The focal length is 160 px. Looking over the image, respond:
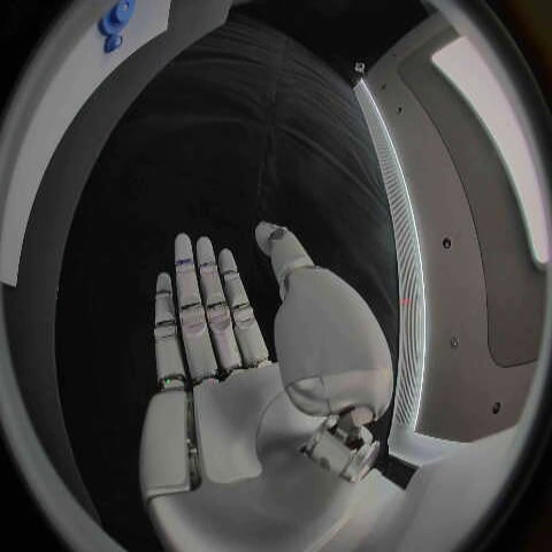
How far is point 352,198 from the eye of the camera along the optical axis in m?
1.028

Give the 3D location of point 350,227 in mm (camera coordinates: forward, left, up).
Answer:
(949, -532, 262)

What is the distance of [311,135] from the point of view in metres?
0.947

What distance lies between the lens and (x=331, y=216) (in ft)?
2.901

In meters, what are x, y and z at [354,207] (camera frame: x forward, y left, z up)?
(1.019, -0.623, 0.407)

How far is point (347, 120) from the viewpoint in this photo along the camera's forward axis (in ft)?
4.368

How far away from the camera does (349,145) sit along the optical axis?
1.186m

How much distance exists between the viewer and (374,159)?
142.9 centimetres

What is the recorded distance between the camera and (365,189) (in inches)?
45.35

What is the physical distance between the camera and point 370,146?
4.849 ft

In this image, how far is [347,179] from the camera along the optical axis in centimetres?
104.8
